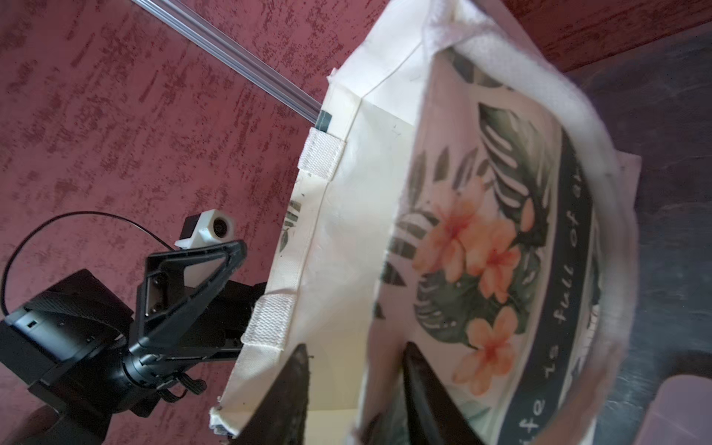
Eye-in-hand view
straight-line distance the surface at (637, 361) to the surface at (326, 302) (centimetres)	26
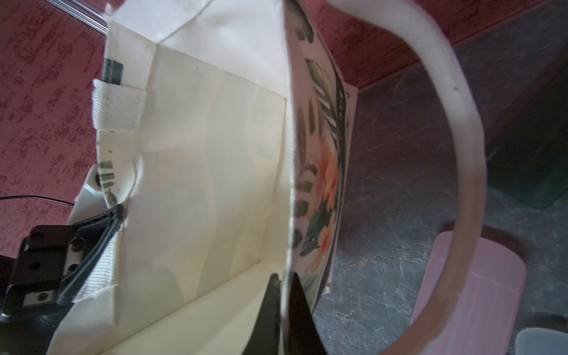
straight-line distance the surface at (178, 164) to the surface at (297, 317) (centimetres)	20
